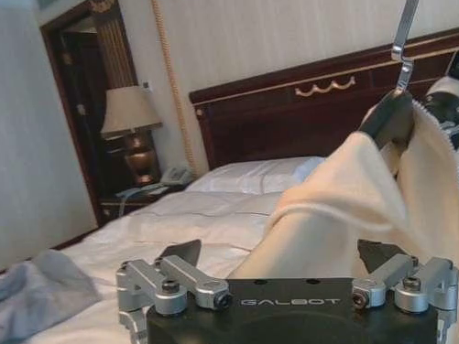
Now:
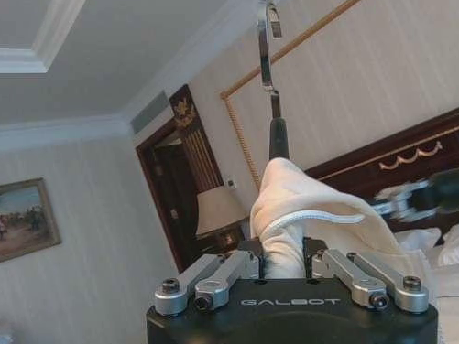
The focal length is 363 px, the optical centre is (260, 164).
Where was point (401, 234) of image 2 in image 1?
[302, 159]
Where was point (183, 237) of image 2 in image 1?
[89, 135]
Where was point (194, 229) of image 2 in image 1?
[100, 126]
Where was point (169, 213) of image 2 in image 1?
[75, 108]
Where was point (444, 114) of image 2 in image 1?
[364, 50]
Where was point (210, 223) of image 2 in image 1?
[118, 123]
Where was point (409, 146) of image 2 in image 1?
[326, 77]
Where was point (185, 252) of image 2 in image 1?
[89, 151]
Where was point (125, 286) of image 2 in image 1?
[18, 178]
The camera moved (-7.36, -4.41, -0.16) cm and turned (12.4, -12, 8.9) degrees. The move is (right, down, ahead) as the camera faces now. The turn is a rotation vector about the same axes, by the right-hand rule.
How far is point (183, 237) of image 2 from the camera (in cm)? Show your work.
Same point in image 1: (89, 135)
Lens distortion: small
Without the rotation = (89, 135) rotated by (-12.4, 12, -8.9) degrees = (177, 233)
Parallax in x = 177 - 183 = -6 px, too small to triangulate
Depth ≈ 377.4 cm
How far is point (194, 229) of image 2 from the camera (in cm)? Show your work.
Same point in image 1: (100, 126)
Lens distortion: small
Without the rotation = (100, 126) rotated by (-12.4, 12, -8.9) degrees = (186, 223)
Parallax in x = 186 - 194 = -8 px, too small to triangulate
Depth ≈ 384.6 cm
